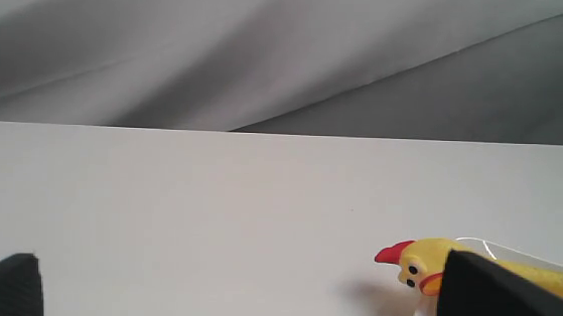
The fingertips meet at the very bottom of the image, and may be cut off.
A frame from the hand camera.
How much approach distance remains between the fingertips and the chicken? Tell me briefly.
Roughly 206 millimeters.
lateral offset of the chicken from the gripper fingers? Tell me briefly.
Around 126 millimeters to the right.
